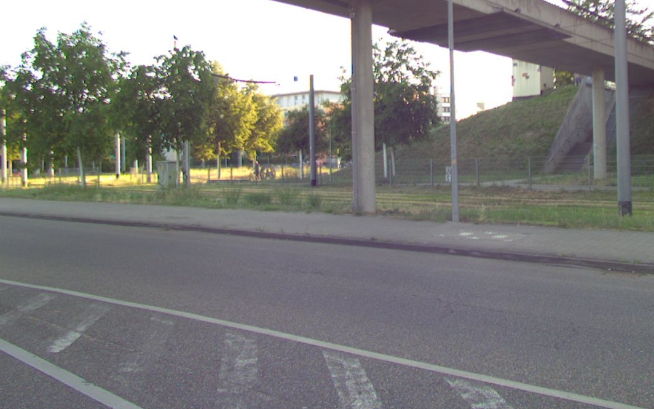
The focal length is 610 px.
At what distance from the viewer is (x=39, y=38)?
28.6 meters

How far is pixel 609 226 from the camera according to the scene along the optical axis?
12227 millimetres

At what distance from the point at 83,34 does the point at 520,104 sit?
2998 centimetres

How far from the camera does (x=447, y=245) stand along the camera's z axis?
11.0m

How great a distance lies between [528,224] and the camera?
1319cm

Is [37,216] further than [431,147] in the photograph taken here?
No

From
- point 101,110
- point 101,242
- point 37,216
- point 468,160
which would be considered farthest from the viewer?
point 468,160

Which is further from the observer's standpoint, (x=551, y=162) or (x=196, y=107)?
(x=551, y=162)

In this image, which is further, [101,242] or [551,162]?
[551,162]

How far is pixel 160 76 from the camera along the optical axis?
77.6 feet

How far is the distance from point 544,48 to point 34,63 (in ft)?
74.3

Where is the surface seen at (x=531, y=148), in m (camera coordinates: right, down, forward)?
(13.17, -3.48, 38.39)

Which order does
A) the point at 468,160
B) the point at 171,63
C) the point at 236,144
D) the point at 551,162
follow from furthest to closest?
the point at 236,144 → the point at 468,160 → the point at 551,162 → the point at 171,63

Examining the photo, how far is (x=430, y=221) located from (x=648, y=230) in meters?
4.89

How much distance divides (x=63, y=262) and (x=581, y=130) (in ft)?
124

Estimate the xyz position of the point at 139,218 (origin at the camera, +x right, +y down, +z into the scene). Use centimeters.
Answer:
(-531, 34, 1808)

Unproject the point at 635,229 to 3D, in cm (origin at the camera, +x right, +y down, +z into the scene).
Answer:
(612, 49, 1178)

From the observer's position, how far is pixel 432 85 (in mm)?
33642

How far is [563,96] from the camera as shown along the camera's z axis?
42.0 meters

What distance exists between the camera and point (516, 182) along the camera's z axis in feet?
103

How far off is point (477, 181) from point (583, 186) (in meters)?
6.73

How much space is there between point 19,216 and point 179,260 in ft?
39.8

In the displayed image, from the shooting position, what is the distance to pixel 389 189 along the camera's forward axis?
30.5m
